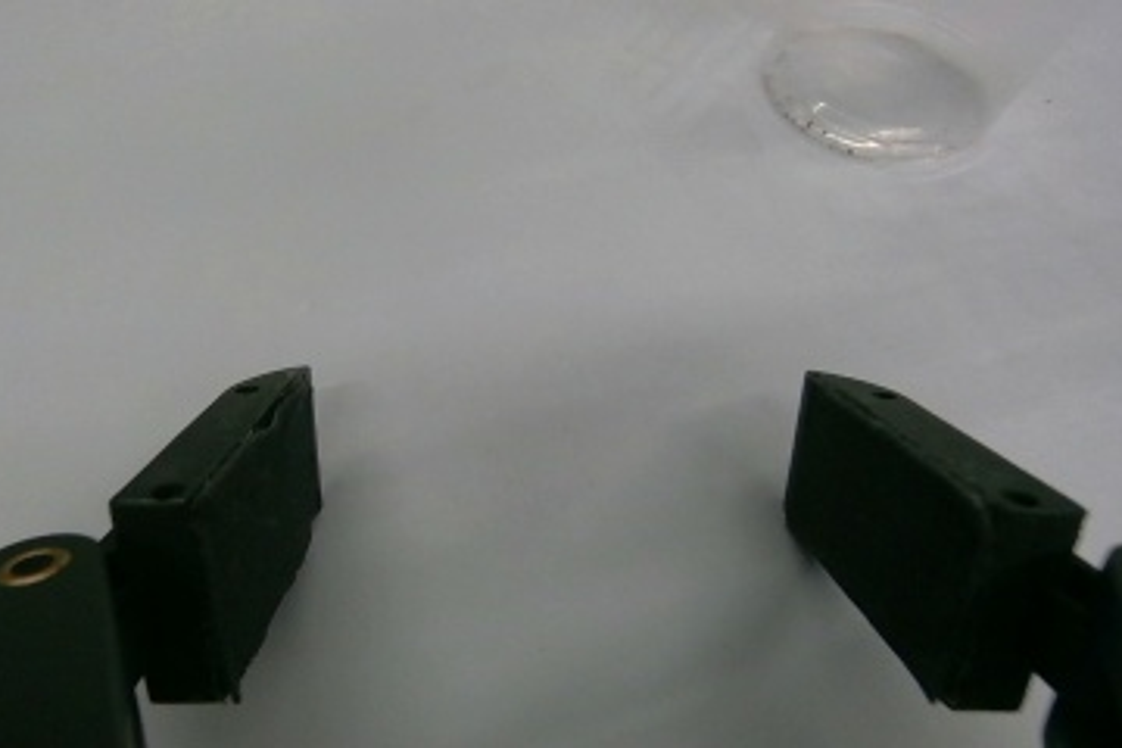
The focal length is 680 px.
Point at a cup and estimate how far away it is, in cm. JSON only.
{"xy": [880, 91], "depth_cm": 15.4}
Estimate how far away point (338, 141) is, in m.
0.149
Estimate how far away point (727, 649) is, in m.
0.096
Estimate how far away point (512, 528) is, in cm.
10.6
